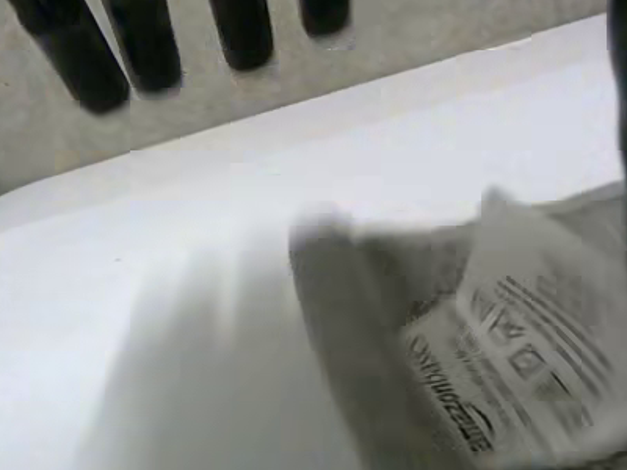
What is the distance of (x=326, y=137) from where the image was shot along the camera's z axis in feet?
1.353

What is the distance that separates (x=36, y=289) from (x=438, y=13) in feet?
1.347

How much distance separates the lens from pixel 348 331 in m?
0.189

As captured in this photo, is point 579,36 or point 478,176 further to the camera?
point 579,36

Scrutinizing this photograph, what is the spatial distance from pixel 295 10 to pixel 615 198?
1.264 feet

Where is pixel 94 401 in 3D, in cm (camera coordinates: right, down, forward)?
(-6.9, 5.3, 19.6)

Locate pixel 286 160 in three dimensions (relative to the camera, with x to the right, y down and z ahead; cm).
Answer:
(-1.7, -4.7, 38.7)

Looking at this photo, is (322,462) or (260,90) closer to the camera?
(322,462)

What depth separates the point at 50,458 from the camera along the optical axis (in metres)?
0.177

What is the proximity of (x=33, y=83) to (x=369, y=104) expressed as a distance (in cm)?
29.9

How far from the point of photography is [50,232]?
0.384 metres

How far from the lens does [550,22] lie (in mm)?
553

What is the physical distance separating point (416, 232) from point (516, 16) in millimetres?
395

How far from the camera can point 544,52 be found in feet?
1.555

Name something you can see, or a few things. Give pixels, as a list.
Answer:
- white label [535,343]

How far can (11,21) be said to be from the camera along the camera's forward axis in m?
0.523

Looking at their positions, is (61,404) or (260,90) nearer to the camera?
(61,404)

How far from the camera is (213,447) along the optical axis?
0.162 metres
